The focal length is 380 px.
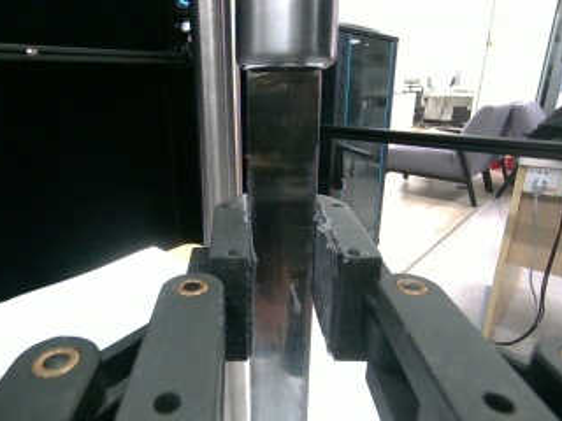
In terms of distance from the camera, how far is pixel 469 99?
15.087 feet

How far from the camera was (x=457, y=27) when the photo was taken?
14.437ft

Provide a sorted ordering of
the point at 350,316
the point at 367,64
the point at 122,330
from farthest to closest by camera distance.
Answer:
1. the point at 367,64
2. the point at 122,330
3. the point at 350,316

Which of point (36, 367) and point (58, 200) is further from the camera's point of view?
point (58, 200)

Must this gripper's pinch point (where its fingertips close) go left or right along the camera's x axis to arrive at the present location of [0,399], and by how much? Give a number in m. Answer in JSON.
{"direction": "left", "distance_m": 0.036}

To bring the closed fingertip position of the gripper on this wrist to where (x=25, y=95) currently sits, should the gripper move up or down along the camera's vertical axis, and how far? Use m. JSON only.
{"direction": "up", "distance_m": 0.334}

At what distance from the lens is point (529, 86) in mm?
4411

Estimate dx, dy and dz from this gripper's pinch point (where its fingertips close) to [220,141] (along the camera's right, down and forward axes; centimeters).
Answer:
(-2.6, -3.8, 5.7)

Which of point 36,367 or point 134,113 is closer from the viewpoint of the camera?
point 36,367

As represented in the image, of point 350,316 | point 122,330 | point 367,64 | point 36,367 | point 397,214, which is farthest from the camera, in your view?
point 397,214

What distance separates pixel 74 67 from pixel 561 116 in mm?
1567

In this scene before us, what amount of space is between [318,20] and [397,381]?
72 mm

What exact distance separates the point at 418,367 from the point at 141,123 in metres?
1.43

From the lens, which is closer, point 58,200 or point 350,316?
point 350,316

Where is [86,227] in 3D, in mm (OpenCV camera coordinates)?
(-662, 57, 1249)

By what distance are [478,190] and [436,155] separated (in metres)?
0.74

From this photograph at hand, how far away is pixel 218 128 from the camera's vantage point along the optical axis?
0.550ft

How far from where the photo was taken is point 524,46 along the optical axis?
14.173 ft

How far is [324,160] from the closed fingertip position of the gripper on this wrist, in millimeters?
1492

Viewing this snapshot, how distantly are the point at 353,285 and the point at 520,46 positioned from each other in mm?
5273

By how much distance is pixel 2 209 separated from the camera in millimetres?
1031

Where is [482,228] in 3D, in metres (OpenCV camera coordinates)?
(1.404, 0.130, 2.799)

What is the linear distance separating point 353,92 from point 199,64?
64.99 inches

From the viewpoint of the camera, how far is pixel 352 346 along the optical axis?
83 millimetres

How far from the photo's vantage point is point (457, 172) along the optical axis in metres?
3.22

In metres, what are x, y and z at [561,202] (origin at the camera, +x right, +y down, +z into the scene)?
(0.896, -0.025, 1.300)

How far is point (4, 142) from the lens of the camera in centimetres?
100.0
